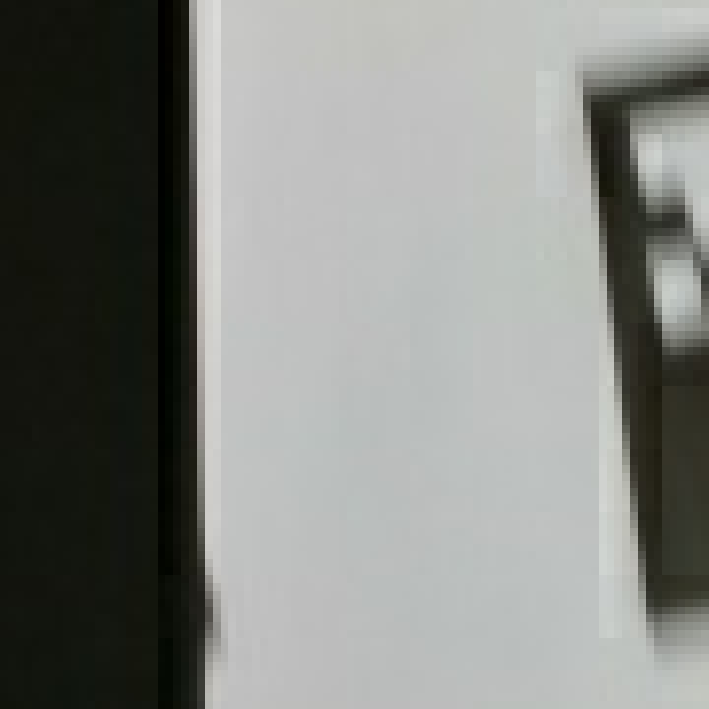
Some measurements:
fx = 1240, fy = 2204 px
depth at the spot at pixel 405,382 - 16 cm
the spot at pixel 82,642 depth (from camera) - 15 cm
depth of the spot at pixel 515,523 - 15 cm
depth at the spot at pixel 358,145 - 17 cm
